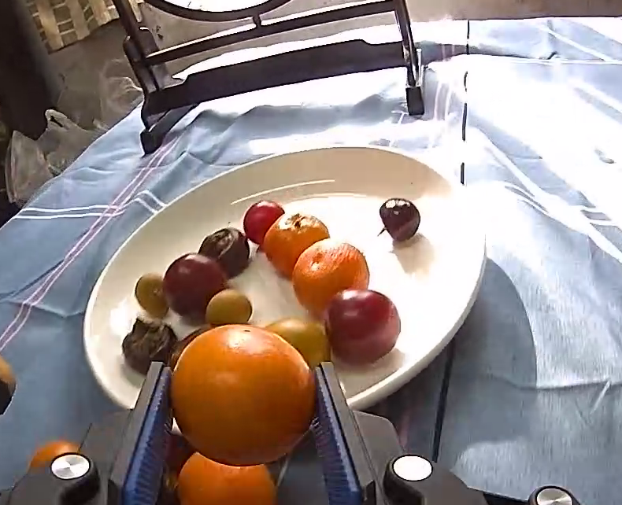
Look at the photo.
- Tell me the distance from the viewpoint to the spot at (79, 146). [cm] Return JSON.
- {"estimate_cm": 128.3}
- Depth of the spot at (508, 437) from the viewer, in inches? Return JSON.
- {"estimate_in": 7.7}
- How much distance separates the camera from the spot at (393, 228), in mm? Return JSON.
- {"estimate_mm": 308}
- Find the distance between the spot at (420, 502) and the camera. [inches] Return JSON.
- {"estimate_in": 2.8}
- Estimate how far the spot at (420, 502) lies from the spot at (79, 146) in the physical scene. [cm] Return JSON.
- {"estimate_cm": 144.0}
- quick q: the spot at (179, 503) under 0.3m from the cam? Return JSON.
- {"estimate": true}
